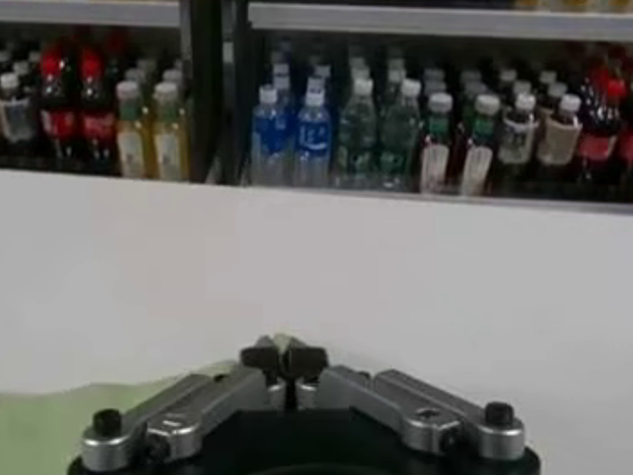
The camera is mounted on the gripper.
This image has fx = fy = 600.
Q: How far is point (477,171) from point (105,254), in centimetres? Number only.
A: 91.3
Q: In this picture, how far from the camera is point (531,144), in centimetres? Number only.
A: 105.8
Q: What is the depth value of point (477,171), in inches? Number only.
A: 42.7
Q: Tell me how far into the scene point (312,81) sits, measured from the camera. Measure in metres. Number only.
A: 1.086
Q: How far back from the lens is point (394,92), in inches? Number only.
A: 41.1
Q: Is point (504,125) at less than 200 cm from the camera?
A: Yep.
